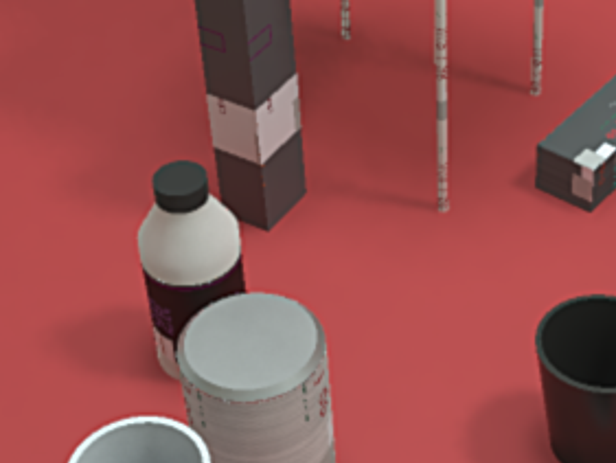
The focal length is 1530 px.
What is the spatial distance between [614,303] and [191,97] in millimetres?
404

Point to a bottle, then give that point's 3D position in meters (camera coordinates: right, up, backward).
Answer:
(187, 255), at (-0.065, -0.013, -0.828)

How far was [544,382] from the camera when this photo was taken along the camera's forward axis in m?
0.79

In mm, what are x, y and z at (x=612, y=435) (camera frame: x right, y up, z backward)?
(157, -105, -789)

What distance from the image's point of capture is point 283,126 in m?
0.95

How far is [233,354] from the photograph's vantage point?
0.75 m

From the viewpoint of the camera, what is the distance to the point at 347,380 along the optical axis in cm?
88.4

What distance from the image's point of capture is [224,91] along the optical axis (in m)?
0.92

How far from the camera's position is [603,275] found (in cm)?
93.5

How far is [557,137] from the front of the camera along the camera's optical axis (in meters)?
0.98

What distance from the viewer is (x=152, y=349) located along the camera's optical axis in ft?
3.00

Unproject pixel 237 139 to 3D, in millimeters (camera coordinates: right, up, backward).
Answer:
(-43, 57, -944)
